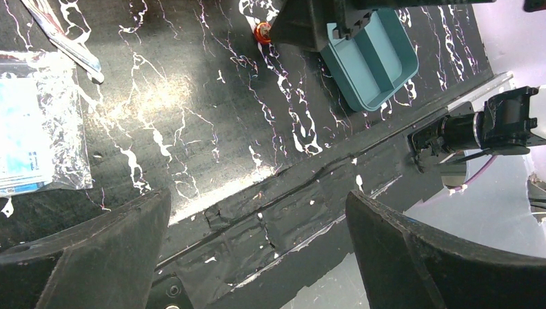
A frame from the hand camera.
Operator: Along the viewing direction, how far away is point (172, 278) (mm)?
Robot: 302mm
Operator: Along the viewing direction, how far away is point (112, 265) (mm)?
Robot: 89mm
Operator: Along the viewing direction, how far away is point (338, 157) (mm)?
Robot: 429mm
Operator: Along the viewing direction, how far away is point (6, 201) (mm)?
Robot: 240mm
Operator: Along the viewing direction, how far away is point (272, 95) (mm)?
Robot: 378mm
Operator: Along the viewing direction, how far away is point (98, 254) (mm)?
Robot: 81mm
